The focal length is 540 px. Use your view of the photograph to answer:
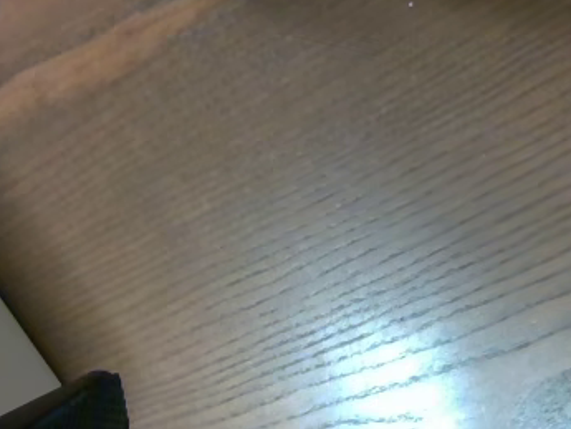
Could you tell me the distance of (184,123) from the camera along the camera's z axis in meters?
0.218

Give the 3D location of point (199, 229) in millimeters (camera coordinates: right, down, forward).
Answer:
(-34, 6, 227)

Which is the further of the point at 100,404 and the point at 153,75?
the point at 153,75

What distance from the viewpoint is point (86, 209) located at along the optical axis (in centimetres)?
23.9

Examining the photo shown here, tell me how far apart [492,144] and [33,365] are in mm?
219

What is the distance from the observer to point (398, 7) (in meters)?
0.187

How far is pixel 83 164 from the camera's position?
0.769 ft

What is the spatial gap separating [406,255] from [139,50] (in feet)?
0.422

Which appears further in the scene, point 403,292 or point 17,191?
point 17,191

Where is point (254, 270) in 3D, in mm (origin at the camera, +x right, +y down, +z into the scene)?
(-12, 23, 225)

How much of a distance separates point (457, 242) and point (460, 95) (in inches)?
2.19

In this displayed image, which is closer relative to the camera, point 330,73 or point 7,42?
point 330,73

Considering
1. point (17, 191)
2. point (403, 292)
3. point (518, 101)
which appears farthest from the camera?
point (17, 191)

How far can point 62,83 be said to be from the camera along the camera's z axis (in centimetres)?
22.8

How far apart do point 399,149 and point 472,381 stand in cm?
10.0

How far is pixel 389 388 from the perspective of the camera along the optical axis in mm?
221

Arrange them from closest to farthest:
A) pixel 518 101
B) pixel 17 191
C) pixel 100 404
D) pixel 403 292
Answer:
pixel 100 404 < pixel 518 101 < pixel 403 292 < pixel 17 191

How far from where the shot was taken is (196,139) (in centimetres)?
21.9

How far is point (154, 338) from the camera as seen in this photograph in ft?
0.806

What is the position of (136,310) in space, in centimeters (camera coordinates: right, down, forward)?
(-6.3, 4.2, 24.4)

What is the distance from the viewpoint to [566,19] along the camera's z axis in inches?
6.76

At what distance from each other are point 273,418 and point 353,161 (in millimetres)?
120
